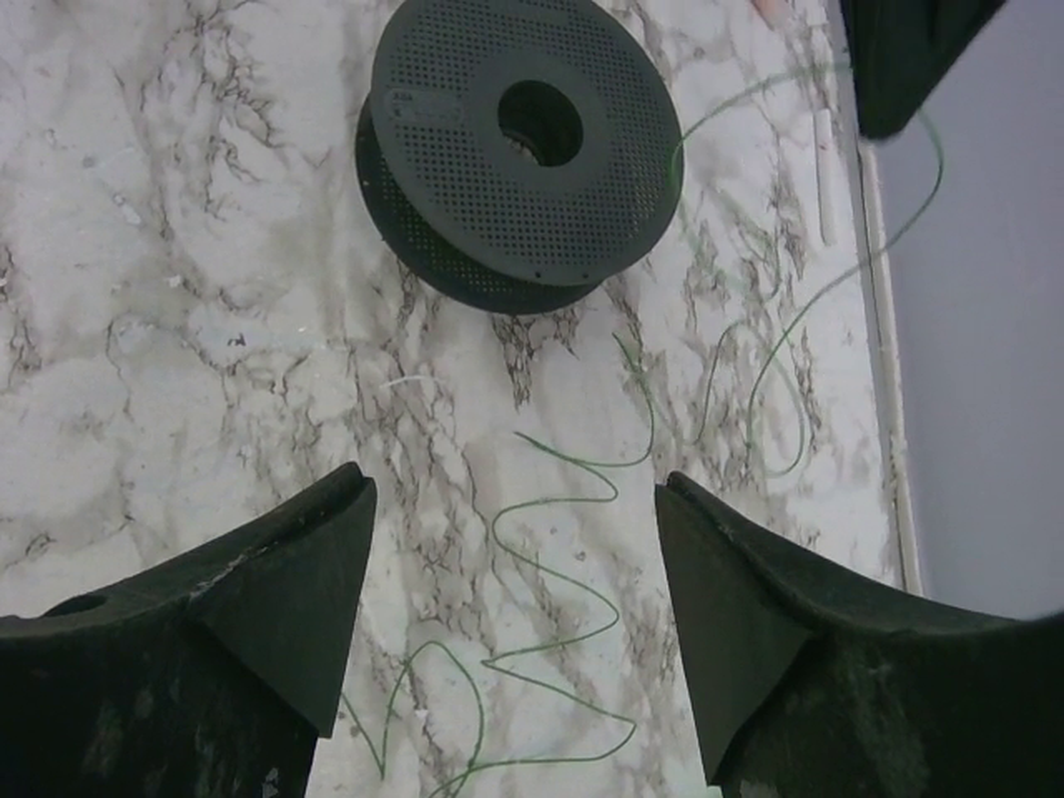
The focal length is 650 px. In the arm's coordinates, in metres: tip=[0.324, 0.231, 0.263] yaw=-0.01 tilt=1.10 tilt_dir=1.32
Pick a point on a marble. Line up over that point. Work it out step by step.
Marble: pixel (216, 333)
Going straight down, the gripper lands at: (348, 510)
Offset right in the picture ≈ -0.074 m
Offset up in the picture ≈ 0.098 m
Picture right, in the arm's axes = (cos(yaw), sin(yaw)) = (cos(-0.01), sin(-0.01)) = (1.000, -0.010)
Picture up, in the arm's axes = (-sin(yaw), cos(yaw)) = (0.010, 1.000)
Move = offset right × picture right + offset up × picture up = -0.074 × (1.000, -0.010) + 0.098 × (0.010, 1.000) = (-0.073, 0.099) m
Goal = tip + move = (0.324, 0.231) + (-0.073, 0.099) = (0.251, 0.330) m
Length of the move = √((-0.073)² + 0.099²) = 0.123 m
Lined up before moving (within 0.02 m)? 0.123 ≥ 0.02, so no
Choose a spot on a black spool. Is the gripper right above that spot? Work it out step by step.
Black spool: pixel (537, 220)
Going straight down, the gripper lands at: (348, 510)
Offset right in the picture ≈ 0.090 m
Offset up in the picture ≈ 0.162 m
Picture right, in the arm's axes = (cos(yaw), sin(yaw)) = (cos(-0.01), sin(-0.01)) = (1.000, -0.010)
Picture up, in the arm's axes = (-sin(yaw), cos(yaw)) = (0.010, 1.000)
Move = offset right × picture right + offset up × picture up = 0.090 × (1.000, -0.010) + 0.162 × (0.010, 1.000) = (0.092, 0.161) m
Goal = tip + move = (0.324, 0.231) + (0.092, 0.161) = (0.416, 0.392) m
Length of the move = √(0.092² + 0.161²) = 0.185 m
Lined up (within 0.02 m)? 0.185 ≥ 0.02, so no
